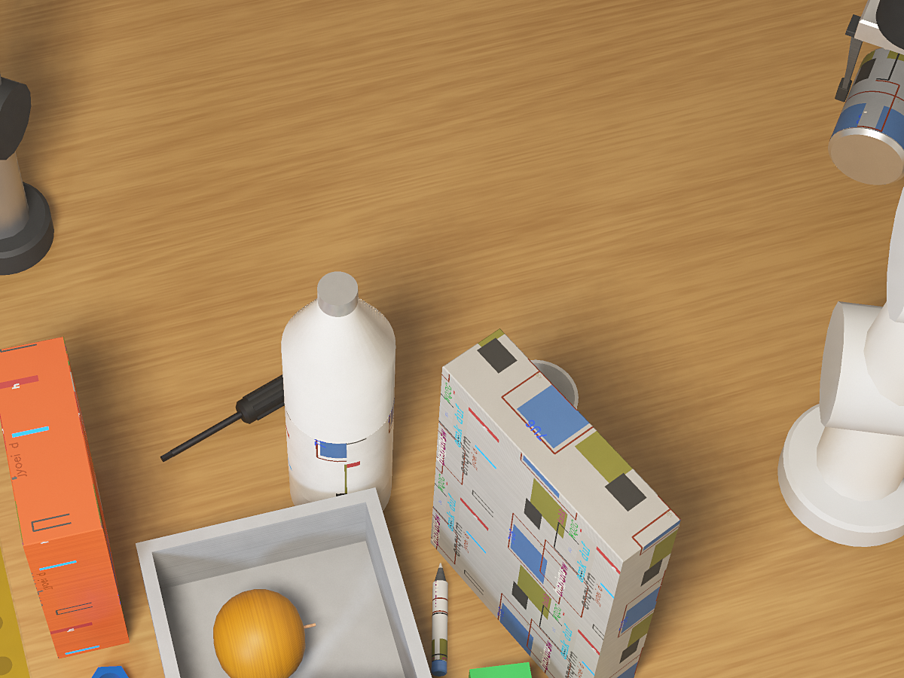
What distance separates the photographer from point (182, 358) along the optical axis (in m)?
1.828

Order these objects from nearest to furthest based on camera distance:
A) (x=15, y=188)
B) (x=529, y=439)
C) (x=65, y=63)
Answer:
(x=529, y=439), (x=15, y=188), (x=65, y=63)

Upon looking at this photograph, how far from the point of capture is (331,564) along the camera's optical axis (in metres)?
1.723

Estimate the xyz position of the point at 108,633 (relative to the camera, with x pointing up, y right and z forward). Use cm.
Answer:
(-23.9, -27.8, 165.7)

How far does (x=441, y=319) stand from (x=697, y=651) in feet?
1.268

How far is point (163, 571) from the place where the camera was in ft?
5.507

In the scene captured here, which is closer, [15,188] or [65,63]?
[15,188]

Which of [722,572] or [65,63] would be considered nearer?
[722,572]

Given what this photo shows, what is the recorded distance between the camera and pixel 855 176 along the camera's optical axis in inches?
73.03

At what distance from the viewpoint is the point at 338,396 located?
155.0 centimetres

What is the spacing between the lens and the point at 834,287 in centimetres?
189.6

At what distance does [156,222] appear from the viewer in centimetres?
190.5

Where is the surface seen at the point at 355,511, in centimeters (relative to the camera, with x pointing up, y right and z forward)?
(-14.3, -7.9, 168.5)

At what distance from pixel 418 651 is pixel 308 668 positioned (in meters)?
0.115

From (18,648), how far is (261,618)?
40.90 inches

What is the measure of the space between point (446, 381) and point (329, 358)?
0.093 m

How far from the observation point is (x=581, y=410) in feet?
5.958
